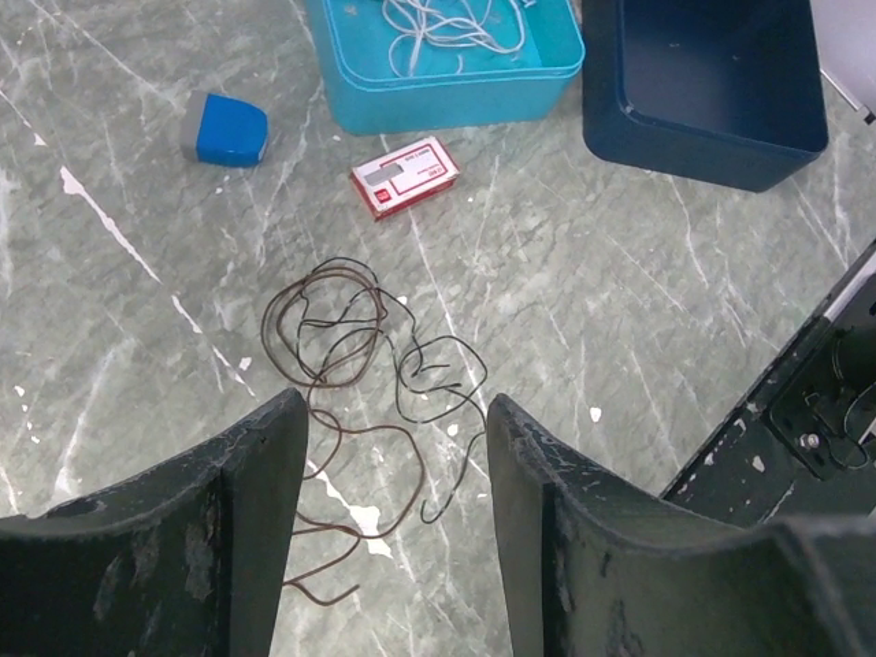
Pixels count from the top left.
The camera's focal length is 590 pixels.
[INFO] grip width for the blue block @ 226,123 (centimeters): 5.5
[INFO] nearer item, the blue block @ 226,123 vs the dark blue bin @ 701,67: blue block
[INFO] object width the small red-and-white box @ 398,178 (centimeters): 4.1
